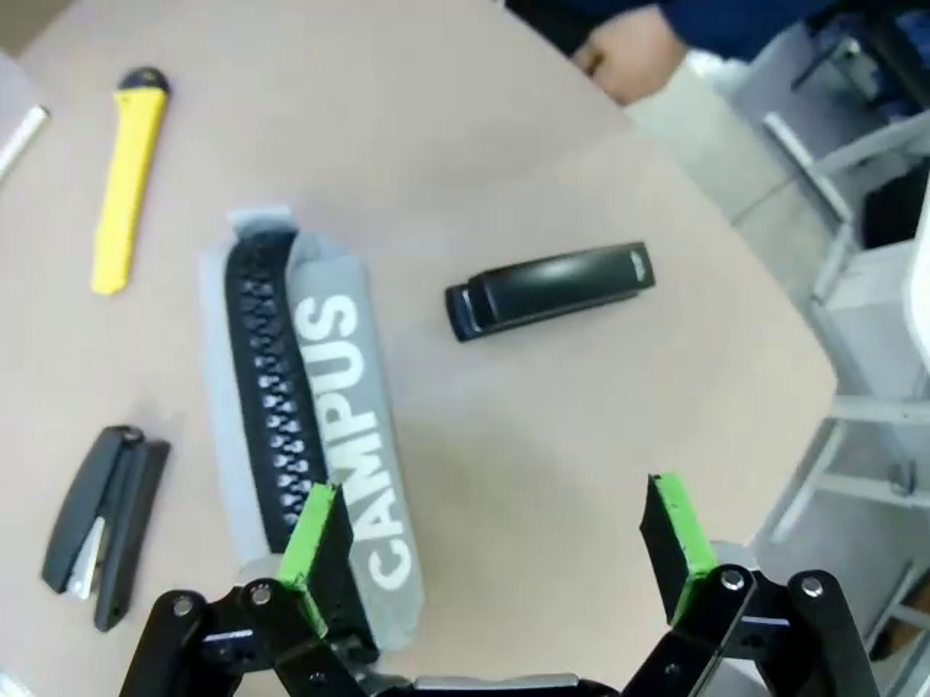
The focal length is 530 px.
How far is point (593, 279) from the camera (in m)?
0.274
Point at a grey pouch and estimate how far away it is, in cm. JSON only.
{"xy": [313, 420], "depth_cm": 20.1}
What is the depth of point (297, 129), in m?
0.287
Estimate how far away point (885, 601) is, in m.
1.489
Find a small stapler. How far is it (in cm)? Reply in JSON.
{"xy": [551, 291], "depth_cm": 26.4}
